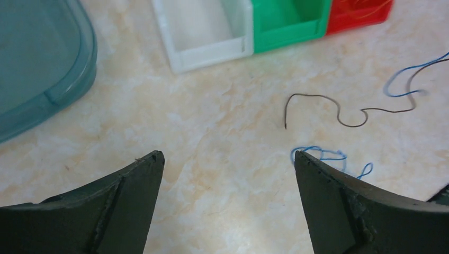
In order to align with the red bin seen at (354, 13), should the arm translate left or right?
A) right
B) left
A
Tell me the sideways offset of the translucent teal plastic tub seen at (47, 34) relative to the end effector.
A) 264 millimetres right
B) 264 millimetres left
B
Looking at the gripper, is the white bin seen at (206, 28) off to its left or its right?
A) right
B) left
B
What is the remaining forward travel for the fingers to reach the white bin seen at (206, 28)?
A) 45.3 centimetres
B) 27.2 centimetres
B
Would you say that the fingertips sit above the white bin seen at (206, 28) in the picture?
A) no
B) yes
A
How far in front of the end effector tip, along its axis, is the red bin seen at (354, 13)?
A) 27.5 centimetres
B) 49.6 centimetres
A
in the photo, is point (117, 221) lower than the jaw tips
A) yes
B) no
A
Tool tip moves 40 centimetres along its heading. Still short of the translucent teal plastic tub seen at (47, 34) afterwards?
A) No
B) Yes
A
